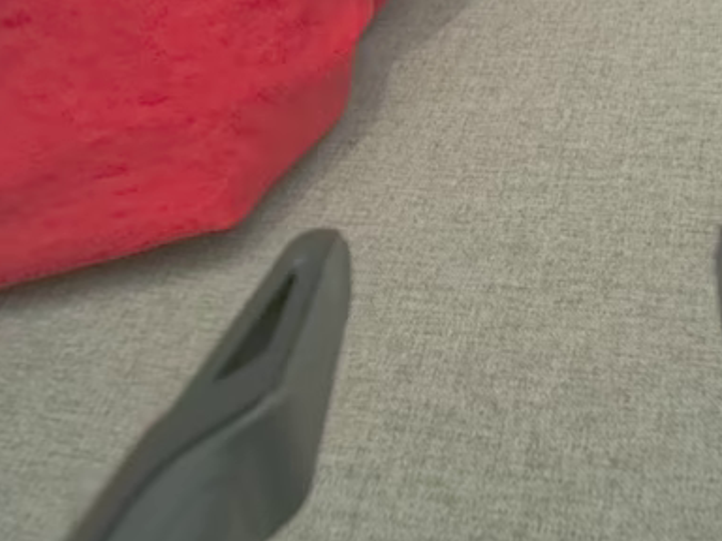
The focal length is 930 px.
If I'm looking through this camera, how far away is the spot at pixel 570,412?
About 0.189 m from the camera.
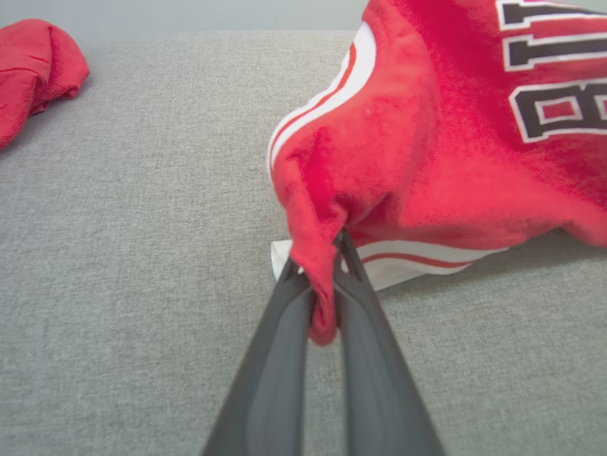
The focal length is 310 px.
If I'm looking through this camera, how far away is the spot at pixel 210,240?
About 0.156 m from the camera.
